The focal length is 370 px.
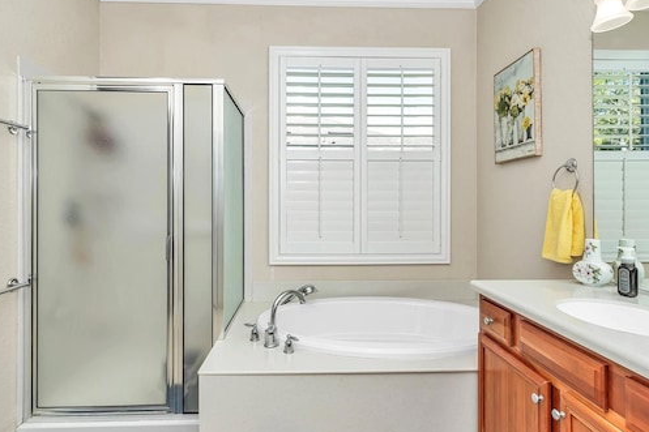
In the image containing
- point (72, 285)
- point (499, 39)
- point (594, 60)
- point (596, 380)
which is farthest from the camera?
point (499, 39)

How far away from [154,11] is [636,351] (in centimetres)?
292

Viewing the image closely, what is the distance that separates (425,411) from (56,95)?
226 centimetres

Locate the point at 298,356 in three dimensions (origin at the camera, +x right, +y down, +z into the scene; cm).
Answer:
(-12, 62, 169)

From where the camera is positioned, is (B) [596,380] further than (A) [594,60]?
No

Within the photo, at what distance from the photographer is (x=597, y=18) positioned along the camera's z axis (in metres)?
1.33

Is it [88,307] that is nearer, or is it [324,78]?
[88,307]

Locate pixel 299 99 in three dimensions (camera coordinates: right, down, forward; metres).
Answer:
(-0.17, -0.80, 2.49)

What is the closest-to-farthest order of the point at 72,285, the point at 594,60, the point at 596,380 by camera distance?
the point at 596,380
the point at 594,60
the point at 72,285

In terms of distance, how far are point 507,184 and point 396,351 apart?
1.21 meters

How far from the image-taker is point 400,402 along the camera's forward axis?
1.61 meters

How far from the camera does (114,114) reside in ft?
5.99

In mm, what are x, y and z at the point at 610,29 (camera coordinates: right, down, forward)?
(1039, -682, 1340)

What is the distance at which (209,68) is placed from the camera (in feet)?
8.06

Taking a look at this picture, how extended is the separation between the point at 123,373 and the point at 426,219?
6.63 feet

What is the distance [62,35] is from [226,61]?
0.93 meters

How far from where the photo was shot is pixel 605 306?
127cm

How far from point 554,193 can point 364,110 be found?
4.25ft

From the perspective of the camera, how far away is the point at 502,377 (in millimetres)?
1406

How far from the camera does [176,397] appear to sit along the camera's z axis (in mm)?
1940

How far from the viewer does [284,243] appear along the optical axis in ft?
8.34

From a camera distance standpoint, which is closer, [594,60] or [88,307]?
[594,60]

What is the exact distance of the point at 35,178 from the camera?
5.89 feet
